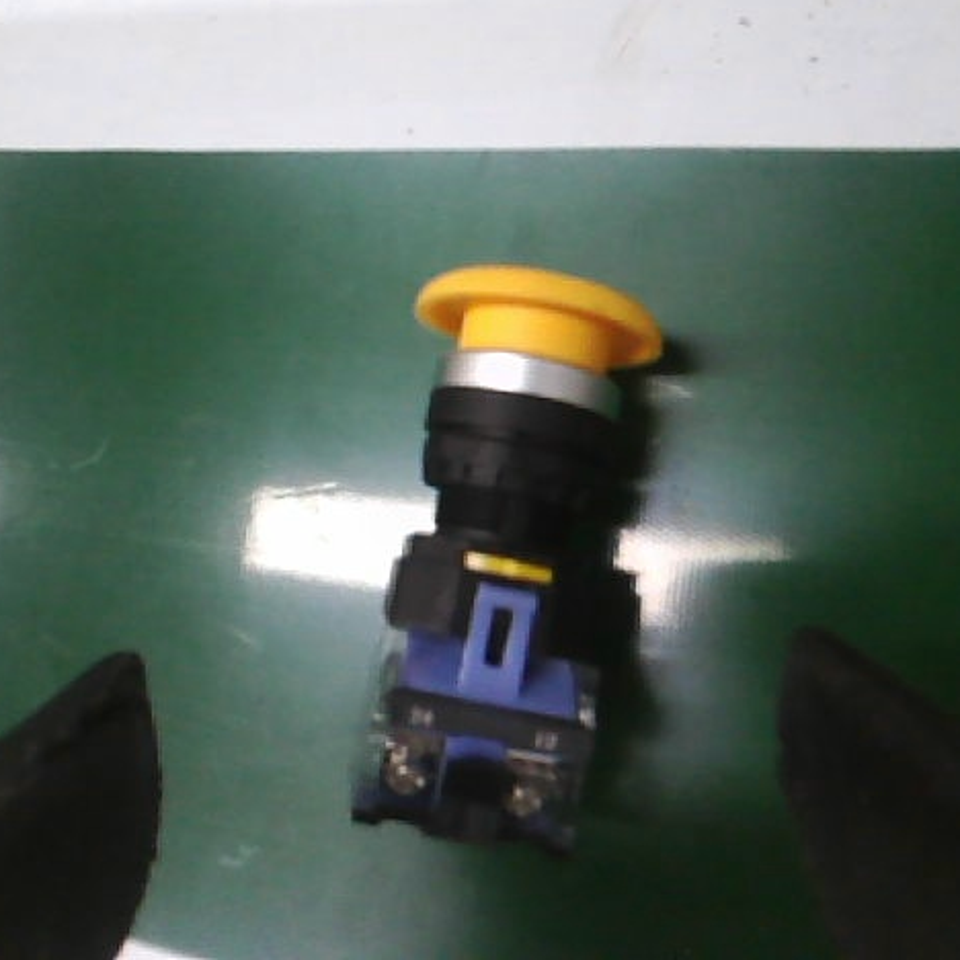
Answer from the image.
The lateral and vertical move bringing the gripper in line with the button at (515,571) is 0.2 inches right and 0.2 inches up.
